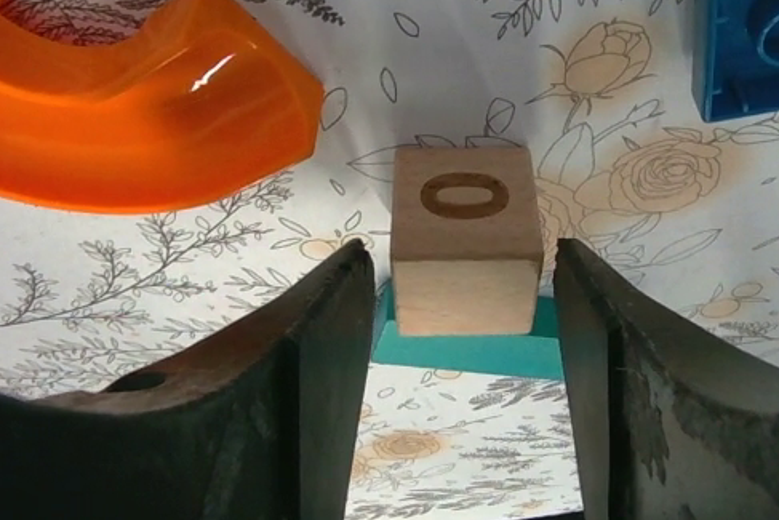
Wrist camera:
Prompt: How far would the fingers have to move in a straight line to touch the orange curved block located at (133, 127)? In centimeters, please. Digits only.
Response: 7.0

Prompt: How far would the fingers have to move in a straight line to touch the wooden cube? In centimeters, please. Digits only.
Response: 1.3

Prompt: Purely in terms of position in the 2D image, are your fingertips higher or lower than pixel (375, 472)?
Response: higher

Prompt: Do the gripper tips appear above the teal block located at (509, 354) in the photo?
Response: yes

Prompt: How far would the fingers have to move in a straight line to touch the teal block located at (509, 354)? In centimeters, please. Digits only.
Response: 6.2

